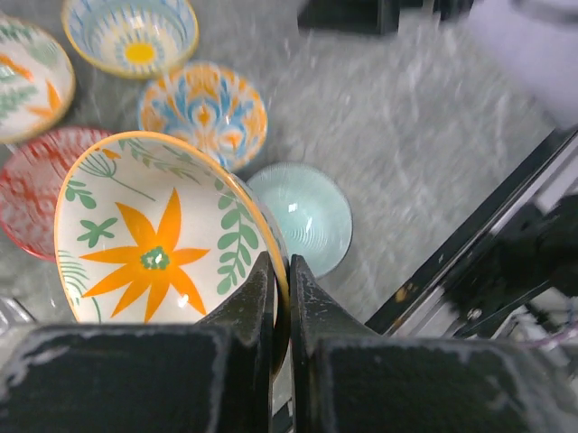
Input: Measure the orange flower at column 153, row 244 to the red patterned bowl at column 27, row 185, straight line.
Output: ~19.7 centimeters
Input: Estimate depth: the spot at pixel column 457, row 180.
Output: ~45.4 centimeters
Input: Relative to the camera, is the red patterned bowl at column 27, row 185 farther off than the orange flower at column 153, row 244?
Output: yes
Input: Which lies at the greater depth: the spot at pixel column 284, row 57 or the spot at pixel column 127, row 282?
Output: the spot at pixel column 284, row 57
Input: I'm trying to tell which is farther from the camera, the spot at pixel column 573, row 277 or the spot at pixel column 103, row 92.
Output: the spot at pixel column 103, row 92
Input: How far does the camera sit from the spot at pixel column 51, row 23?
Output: ~38.3 centimeters
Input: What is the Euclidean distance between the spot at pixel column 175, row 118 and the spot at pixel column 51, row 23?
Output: ~17.8 centimeters
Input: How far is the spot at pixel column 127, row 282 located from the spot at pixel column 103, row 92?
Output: ~28.5 centimeters
